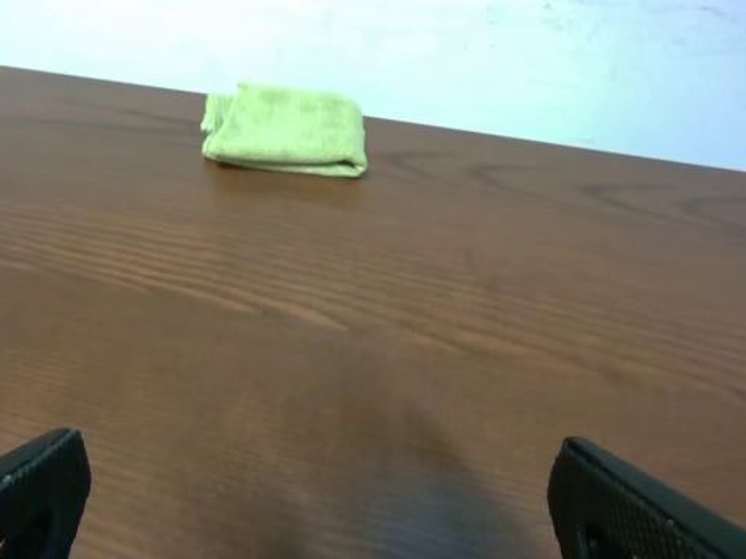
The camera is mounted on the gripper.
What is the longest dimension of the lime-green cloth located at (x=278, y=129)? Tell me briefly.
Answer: Estimated 6.2 inches.
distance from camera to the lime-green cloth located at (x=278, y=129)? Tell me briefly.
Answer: Looks like 18.5 inches.
